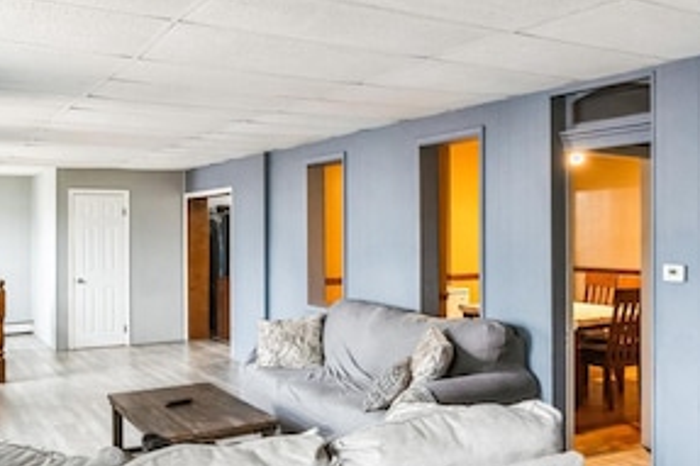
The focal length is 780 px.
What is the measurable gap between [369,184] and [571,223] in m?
2.15

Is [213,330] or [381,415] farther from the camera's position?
[213,330]

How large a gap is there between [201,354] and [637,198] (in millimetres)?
5386

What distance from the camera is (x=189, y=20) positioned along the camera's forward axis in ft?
10.8

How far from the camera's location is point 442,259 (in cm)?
592

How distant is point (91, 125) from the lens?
6.30 metres

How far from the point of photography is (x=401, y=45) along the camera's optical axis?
360cm

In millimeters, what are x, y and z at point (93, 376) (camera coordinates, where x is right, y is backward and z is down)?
(-2622, -8256, 1511)

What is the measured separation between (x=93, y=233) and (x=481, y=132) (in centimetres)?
662

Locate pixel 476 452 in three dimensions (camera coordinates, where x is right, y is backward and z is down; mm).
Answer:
(345, -2043, 595)

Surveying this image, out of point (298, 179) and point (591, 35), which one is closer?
point (591, 35)

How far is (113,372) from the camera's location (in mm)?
8497

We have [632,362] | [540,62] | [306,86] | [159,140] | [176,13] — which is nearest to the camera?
[176,13]

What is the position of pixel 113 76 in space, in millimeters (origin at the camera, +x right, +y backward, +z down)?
(-1248, -4411, -820)

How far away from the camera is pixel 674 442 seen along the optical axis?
373 cm

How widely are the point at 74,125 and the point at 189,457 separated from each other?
16.4 ft

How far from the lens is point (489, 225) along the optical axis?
16.5 ft

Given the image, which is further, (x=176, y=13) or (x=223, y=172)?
(x=223, y=172)

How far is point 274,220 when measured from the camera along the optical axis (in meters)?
8.13

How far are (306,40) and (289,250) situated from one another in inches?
174

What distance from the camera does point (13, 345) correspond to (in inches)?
427

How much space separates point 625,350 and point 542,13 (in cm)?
369

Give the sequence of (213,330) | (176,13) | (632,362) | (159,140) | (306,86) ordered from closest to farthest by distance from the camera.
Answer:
(176,13)
(306,86)
(632,362)
(159,140)
(213,330)
